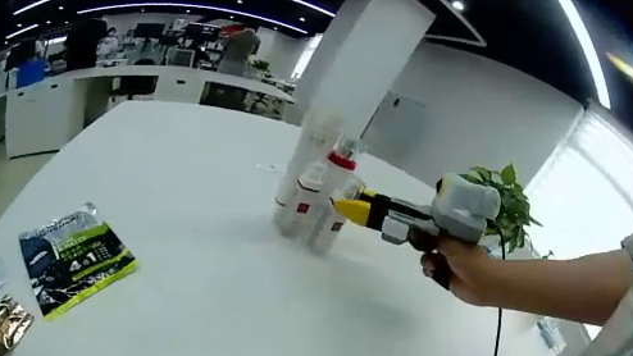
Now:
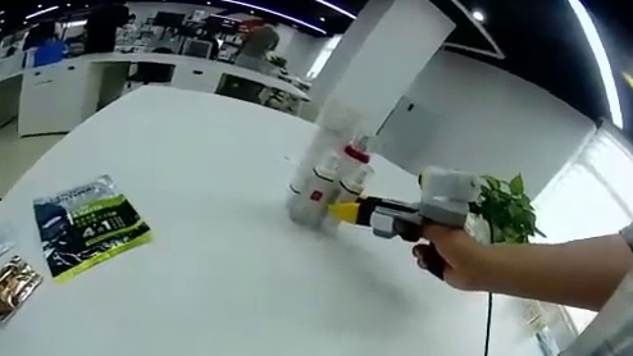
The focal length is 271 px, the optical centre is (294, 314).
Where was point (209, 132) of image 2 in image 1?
[192, 146]
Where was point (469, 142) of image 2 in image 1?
[457, 134]
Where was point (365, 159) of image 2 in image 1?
[351, 166]
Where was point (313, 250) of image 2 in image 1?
[303, 264]
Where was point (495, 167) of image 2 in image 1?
[485, 158]
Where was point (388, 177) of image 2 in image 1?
[378, 177]
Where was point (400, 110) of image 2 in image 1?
[386, 107]
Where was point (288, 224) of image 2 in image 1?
[277, 240]
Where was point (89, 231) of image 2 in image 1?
[75, 264]
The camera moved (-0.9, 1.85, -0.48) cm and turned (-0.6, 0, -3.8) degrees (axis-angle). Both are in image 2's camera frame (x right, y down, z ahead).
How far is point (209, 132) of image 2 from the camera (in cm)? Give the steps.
In image 1: (192, 146)
Lens distortion: too large to triangulate
Estimated depth ≈ 47.3 cm
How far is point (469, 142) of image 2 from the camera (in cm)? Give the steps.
In image 1: (457, 134)
Lens distortion: too large to triangulate
Estimated depth ≈ 194.9 cm
